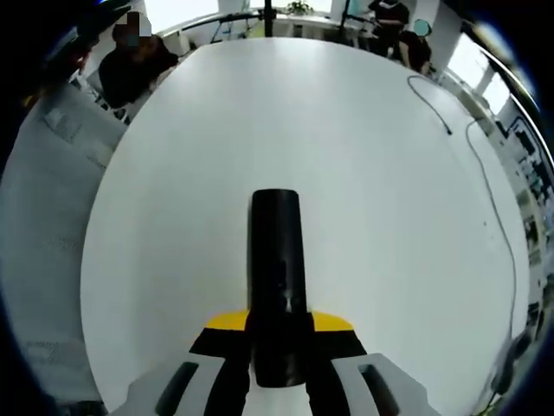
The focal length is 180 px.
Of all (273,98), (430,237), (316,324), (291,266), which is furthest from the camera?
(273,98)

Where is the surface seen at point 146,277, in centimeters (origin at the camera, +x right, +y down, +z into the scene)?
(-11.6, 4.8, 12.7)

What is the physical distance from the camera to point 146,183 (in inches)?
6.27

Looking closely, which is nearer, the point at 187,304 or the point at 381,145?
the point at 187,304

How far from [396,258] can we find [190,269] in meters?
0.176

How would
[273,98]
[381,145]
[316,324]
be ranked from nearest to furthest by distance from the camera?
[316,324]
[381,145]
[273,98]

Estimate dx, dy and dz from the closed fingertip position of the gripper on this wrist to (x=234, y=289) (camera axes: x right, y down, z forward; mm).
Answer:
(-44, -6, 0)

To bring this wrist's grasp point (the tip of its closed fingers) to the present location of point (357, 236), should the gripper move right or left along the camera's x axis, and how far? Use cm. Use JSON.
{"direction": "right", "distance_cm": 5.6}

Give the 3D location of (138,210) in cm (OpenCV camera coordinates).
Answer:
(-14.4, -1.4, 14.8)

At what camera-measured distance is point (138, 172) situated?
165 mm

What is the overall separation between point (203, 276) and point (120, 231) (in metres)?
0.113

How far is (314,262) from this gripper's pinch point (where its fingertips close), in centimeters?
3.2

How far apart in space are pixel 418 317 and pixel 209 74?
18.83 inches

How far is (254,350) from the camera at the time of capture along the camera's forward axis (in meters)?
0.095

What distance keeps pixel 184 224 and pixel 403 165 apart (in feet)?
0.806

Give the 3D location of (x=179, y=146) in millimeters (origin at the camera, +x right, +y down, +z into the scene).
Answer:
(-113, -89, 176)

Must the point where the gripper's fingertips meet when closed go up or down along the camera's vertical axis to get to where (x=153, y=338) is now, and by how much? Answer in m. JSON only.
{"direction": "down", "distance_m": 0.044}

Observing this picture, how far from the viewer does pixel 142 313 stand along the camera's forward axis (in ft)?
0.377

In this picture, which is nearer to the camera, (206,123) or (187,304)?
(187,304)

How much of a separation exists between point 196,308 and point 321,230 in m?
0.118

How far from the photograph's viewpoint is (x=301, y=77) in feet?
0.781

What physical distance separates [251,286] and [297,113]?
0.201m

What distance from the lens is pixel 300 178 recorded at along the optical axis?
0.162 metres

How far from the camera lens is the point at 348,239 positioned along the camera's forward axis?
143 mm

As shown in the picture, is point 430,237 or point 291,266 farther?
point 430,237

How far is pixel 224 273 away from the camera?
132 millimetres

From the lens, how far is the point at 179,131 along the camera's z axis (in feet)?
0.611
